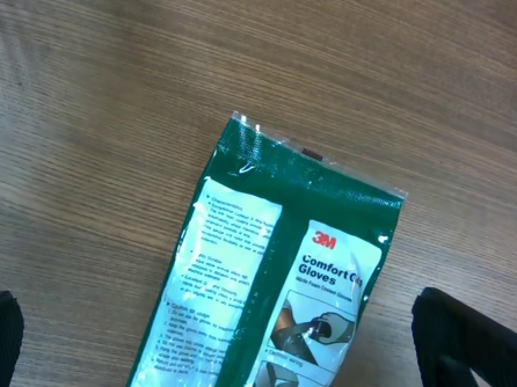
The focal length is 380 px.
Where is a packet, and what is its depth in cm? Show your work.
Position in the image: (282, 247)
Edges: (177, 247), (361, 314)
Span in pixels = sqrt((361 - 177)^2 + (314 - 247)^2) = 196 px
Physical span: about 12.9 cm
Depth = focal length * physical span / span in pixels = 380 * 12.9 / 196 = 25.0 cm
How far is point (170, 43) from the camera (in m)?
0.245
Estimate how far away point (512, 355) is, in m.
0.066
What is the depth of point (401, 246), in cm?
27.0
